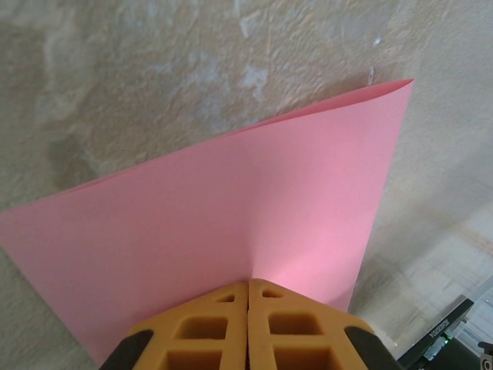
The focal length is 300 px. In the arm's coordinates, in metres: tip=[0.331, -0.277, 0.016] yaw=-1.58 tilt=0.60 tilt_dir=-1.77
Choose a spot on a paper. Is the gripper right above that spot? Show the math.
Paper: at (231, 208)
Where the gripper would land: (245, 292)
Gap right in the picture ≈ -0.005 m
Gap up in the picture ≈ 0.036 m
Picture right, in the arm's axes = (cos(yaw), sin(yaw)) = (cos(-1.58), sin(-1.58)) = (-0.009, -1.000)
Picture up, in the arm's axes = (-sin(yaw), cos(yaw)) = (1.000, -0.009)
Move = gap right · picture right + gap up · picture up = -0.005 · (-0.009, -1.000) + 0.036 · (1.000, -0.009) = (0.036, 0.005) m
New position = tip + move = (0.331, -0.277) + (0.036, 0.005) = (0.367, -0.272) m
Distance to move = √(0.036² + 0.005²) = 0.036 m
Lined up (within 0.02 m)? 0.036 ≥ 0.02, so no
